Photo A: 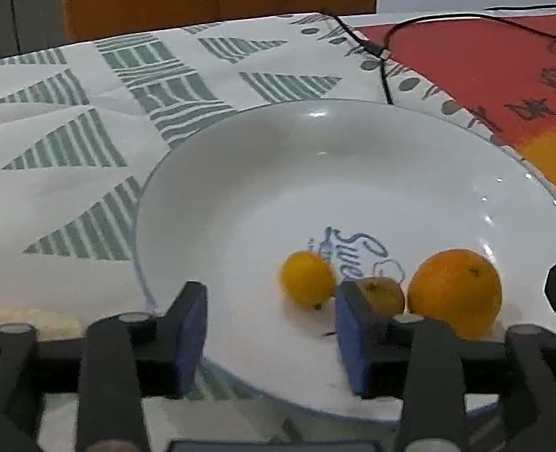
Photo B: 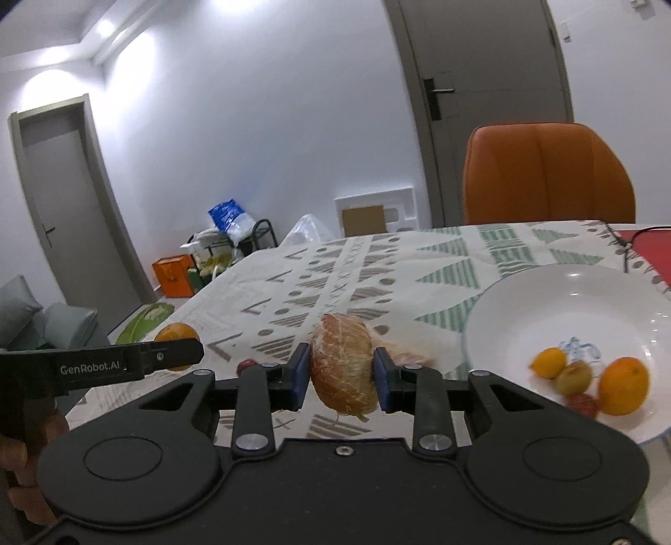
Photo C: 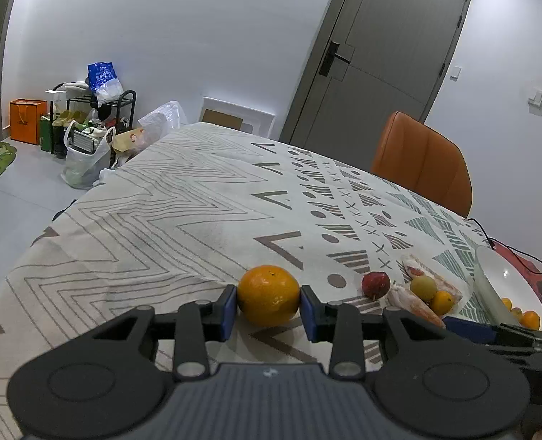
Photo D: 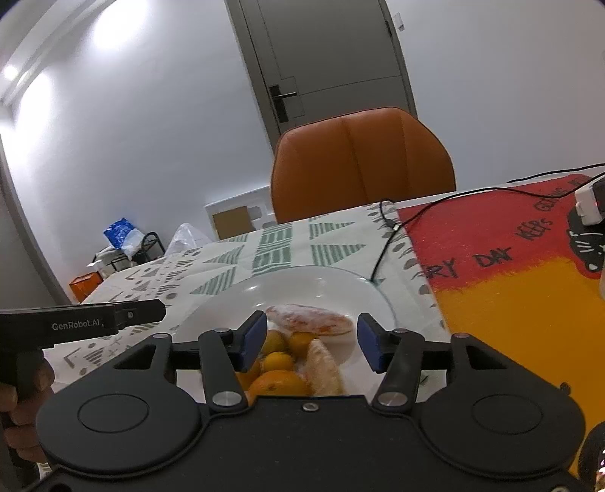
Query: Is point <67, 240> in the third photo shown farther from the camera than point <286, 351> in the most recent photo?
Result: No.
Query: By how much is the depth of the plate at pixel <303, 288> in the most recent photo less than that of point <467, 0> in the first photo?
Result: 71 centimeters.
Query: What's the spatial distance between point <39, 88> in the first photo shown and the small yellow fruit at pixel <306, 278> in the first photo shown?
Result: About 27 centimeters.
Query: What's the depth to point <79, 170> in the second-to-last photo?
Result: About 124 centimeters.
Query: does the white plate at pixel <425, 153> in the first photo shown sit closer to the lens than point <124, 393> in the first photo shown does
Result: No.
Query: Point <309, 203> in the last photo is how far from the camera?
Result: About 70 centimeters.
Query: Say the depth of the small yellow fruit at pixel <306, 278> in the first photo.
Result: About 23 centimeters.
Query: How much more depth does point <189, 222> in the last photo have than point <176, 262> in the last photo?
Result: About 131 centimeters.
